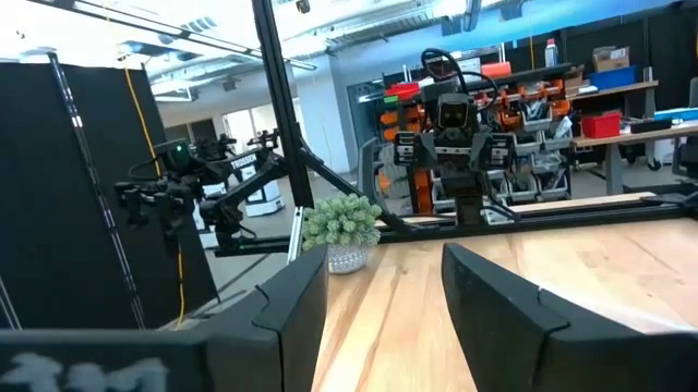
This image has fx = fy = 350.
I'm trying to tell which is farther from the camera, the spot at pixel 680,294 or the spot at pixel 533,90.
[1] the spot at pixel 680,294
[2] the spot at pixel 533,90
2
For this image, determine the depth of the spot at pixel 373,84.
[1] 8.33 meters
[2] 3.27 meters
[3] 2.05 meters
[4] 5.22 meters
4
Where along the depth axis is the spot at pixel 51,192, counting from the camera?
[1] 1.81 meters
[2] 2.56 meters
[3] 3.62 meters
1
does the spot at pixel 119,101 sit closer to the lens than the spot at pixel 385,183 does
[1] Yes
[2] No
1
Report the depth value at the spot at pixel 426,355.
[1] 0.25 meters
[2] 0.10 meters
[3] 0.16 meters
[4] 0.40 meters
4
If I drew a straight line from the spot at pixel 119,101 to the spot at pixel 51,192, how long would it be?
[1] 0.65 meters
[2] 0.39 meters
[3] 1.10 meters
[4] 1.84 meters
1
how far is it the spot at pixel 426,355 to the spot at pixel 373,84
[1] 5.17 meters
[2] 22.78 meters
[3] 10.85 meters
1
